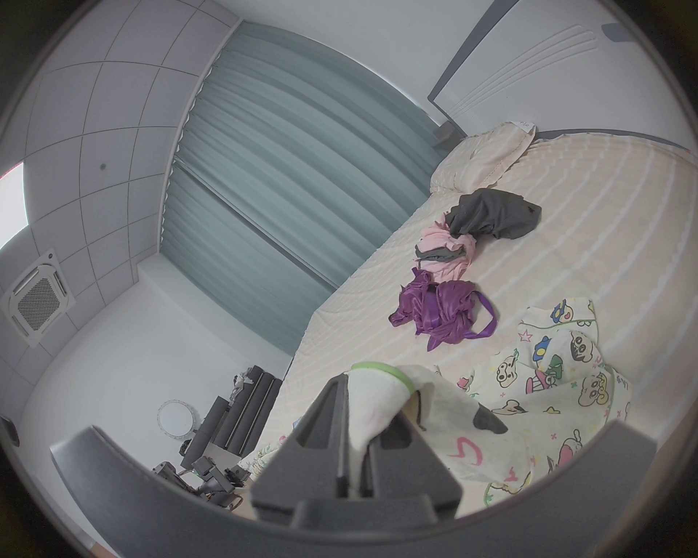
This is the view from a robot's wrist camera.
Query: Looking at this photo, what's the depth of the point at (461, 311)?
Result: Approximately 36.4 centimeters
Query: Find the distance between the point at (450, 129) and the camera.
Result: Approximately 97.7 centimeters
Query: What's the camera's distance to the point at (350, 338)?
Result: Approximately 82.6 centimeters
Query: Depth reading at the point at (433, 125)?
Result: Approximately 116.8 centimeters
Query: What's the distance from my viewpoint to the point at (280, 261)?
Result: Approximately 191.8 centimeters
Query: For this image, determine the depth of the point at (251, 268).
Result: Approximately 203.1 centimeters
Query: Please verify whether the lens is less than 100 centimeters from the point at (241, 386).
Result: No
